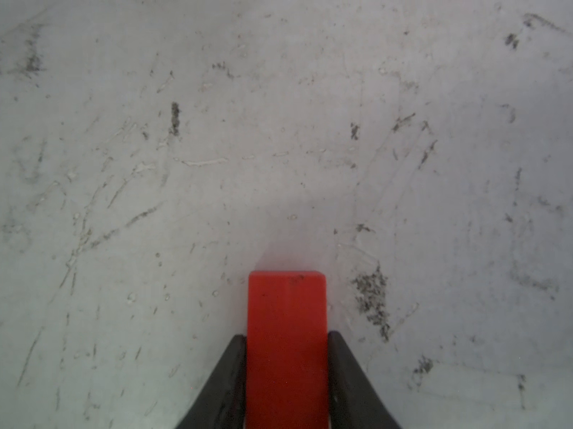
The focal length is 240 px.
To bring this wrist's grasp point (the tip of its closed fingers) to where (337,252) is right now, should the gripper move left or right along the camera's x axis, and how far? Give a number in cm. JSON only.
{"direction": "right", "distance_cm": 2.4}

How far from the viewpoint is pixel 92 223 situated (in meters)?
0.10

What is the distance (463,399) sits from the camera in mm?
103

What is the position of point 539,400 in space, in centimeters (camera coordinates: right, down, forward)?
(10.6, 7.3, 10.5)

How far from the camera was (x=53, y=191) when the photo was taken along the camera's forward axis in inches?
4.14

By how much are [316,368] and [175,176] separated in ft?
0.30

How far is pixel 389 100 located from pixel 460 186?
0.166 feet

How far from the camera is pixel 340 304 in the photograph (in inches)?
4.15

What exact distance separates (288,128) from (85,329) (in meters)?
0.12

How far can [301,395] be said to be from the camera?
0.282ft

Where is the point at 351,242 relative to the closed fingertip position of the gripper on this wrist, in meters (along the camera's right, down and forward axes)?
(0.031, -0.036, 0.013)

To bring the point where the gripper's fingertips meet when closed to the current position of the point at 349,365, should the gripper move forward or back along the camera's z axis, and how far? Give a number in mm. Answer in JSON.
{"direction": "back", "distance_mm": 21}

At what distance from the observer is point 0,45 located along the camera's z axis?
0.365ft

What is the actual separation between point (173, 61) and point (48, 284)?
0.11 m

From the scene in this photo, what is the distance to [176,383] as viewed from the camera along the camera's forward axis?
10.0 cm

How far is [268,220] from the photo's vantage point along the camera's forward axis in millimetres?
108

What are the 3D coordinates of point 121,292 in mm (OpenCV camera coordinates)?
(-69, 31, 102)

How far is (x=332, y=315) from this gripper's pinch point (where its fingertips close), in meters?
0.02

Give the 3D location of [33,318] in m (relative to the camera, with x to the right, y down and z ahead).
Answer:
(-0.104, 0.040, 0.100)

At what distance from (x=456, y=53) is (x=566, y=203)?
0.09 meters

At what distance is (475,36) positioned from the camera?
0.12 m

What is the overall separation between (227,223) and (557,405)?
0.16 m
